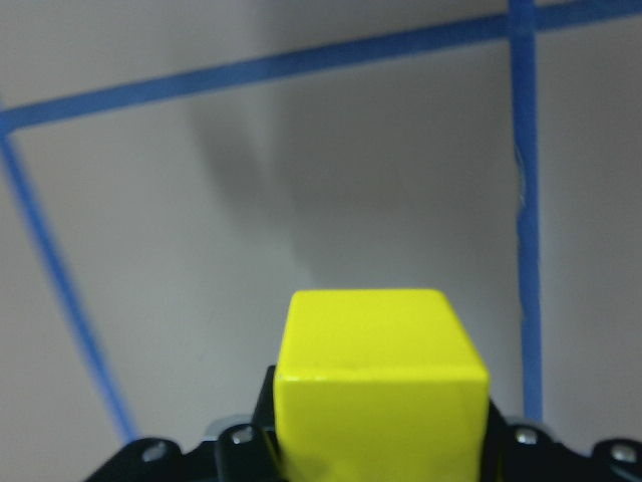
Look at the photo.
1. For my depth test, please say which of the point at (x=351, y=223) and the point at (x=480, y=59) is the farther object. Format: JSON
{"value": "point at (x=351, y=223)"}
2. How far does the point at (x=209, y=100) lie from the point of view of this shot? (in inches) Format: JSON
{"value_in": 8.5}
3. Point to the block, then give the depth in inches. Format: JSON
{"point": [378, 392], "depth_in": 4.3}
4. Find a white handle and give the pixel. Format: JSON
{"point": null}
